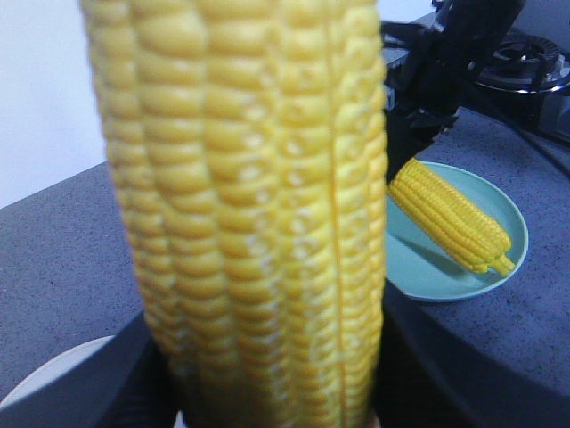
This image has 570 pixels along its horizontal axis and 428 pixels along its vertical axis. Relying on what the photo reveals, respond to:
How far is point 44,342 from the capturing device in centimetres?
42.1

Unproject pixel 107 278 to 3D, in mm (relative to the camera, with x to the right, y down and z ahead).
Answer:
(-179, 91, 473)

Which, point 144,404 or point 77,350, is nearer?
point 144,404

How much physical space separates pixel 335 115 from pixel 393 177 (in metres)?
0.369

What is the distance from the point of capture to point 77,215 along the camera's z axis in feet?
1.840

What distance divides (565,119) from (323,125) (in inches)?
26.10

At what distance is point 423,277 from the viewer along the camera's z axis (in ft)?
1.392

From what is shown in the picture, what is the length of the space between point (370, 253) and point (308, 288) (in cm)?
1.4

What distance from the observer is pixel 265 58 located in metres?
0.063

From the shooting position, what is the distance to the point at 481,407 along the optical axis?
0.204ft

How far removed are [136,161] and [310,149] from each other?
2.8 centimetres

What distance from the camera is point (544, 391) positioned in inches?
2.58

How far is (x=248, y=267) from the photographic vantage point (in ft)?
0.247

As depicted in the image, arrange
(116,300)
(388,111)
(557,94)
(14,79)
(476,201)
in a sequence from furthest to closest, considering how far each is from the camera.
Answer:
(557,94)
(14,79)
(476,201)
(116,300)
(388,111)

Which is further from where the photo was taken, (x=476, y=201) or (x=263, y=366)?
(x=476, y=201)

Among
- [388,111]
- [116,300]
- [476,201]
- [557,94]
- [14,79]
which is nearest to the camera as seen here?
[388,111]

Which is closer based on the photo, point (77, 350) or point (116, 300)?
point (77, 350)

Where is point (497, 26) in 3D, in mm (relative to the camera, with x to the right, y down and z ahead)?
(172, -128, 340)

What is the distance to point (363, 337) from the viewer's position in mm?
88

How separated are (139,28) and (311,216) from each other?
39mm

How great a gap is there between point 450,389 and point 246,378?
38mm

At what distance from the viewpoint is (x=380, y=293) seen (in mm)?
91

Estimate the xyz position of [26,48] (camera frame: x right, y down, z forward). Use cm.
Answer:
(-29.3, -17.1, 52.4)
